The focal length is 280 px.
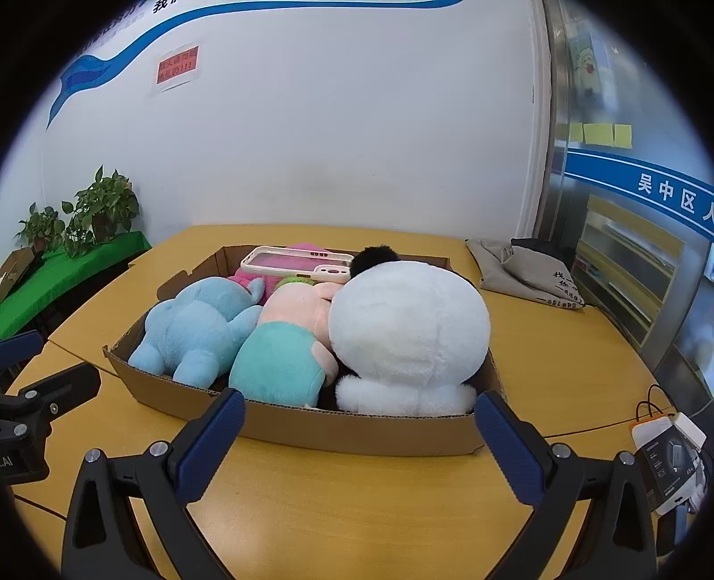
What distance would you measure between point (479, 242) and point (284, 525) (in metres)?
0.892

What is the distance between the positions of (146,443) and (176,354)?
12.2 cm

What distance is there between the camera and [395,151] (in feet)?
2.579

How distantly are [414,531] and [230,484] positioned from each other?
178 millimetres

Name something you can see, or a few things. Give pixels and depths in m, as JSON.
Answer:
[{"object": "grey cloth bag", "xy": [530, 275], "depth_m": 0.584}]

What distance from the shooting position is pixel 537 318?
0.497 metres

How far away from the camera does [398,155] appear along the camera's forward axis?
0.791 metres

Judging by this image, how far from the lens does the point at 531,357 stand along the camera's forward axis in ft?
1.287

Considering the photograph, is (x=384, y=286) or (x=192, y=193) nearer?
(x=384, y=286)

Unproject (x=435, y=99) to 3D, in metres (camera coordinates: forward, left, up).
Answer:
(0.674, -0.246, 0.684)

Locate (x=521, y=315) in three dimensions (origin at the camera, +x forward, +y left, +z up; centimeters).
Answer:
(50.6, -33.9, -1.0)

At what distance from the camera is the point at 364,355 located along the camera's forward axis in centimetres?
23.3

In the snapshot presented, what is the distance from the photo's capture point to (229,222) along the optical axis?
0.954 m

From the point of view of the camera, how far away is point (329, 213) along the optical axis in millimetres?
917

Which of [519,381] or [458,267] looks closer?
[519,381]

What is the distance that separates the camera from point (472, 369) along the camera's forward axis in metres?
0.236

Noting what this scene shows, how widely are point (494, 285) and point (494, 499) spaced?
0.484 meters
